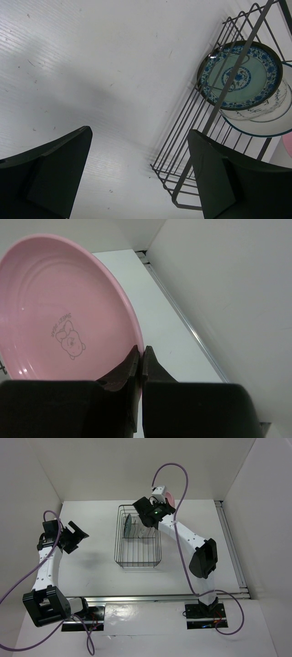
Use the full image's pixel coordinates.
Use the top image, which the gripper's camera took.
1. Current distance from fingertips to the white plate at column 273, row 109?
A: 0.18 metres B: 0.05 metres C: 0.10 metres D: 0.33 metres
D
